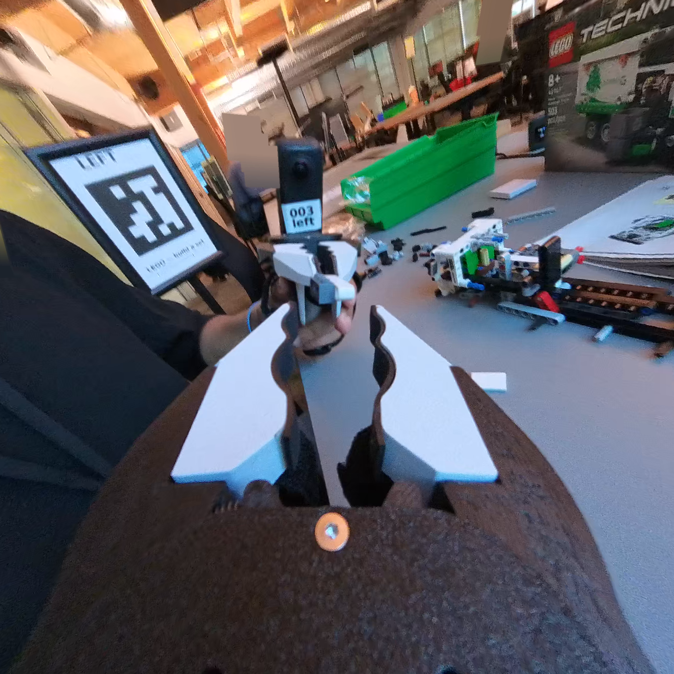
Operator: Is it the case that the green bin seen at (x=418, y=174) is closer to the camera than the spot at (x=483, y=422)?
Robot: nope
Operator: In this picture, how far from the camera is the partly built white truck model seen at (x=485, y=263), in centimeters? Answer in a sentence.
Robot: From where the picture was taken, the partly built white truck model seen at (x=485, y=263) is about 29.0 centimeters away.
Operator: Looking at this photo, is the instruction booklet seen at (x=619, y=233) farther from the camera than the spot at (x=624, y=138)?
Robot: nope
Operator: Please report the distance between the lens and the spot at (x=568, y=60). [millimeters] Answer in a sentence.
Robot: Seen from the camera, the spot at (x=568, y=60) lies at a depth of 385 millimeters.
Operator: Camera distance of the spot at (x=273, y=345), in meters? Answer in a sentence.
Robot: In this image, the depth of the spot at (x=273, y=345) is roughly 0.103 meters.
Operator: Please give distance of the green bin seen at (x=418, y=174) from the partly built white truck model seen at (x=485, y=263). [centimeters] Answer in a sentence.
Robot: Between the green bin seen at (x=418, y=174) and the partly built white truck model seen at (x=485, y=263), the distance is 35.7 centimeters.
